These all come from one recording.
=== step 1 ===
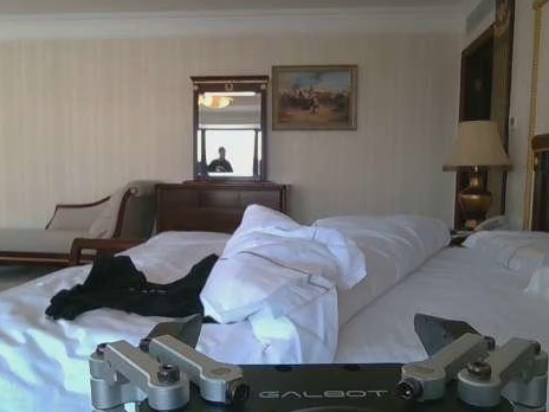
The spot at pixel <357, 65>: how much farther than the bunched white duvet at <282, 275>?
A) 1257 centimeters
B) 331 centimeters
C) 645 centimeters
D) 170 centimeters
B)
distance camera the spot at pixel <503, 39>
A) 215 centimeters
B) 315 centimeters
B)
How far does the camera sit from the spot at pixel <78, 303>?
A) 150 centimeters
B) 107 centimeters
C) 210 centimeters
B)
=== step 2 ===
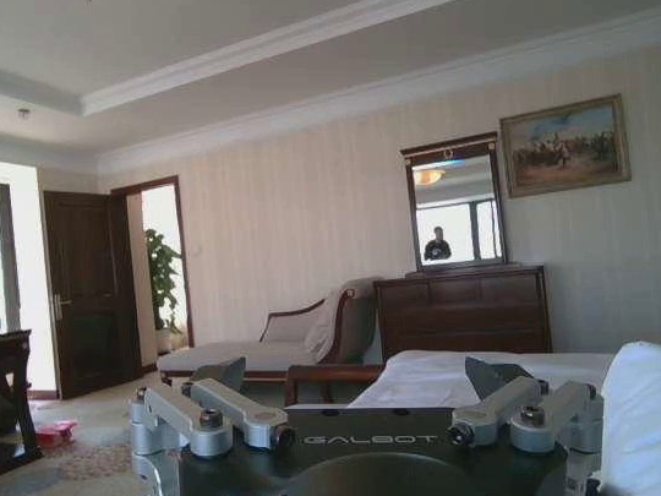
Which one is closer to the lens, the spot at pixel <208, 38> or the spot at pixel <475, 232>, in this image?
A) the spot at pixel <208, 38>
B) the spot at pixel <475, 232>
A)
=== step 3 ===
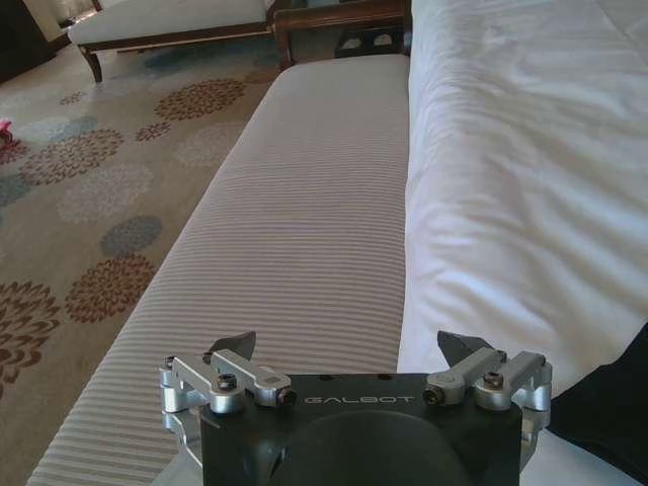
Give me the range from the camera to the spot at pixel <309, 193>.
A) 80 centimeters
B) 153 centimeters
A)
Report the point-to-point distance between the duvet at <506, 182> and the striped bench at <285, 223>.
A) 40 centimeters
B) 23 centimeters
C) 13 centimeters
A)
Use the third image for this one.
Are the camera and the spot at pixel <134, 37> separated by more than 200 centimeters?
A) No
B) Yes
B)
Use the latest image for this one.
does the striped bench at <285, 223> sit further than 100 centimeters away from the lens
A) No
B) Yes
A)
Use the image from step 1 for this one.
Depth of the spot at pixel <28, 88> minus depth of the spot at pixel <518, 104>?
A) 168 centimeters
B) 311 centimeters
A)
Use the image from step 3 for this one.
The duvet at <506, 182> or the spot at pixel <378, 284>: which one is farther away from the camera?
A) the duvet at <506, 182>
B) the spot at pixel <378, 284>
B)
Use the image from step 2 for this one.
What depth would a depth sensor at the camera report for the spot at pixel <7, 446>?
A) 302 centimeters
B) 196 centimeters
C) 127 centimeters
A)
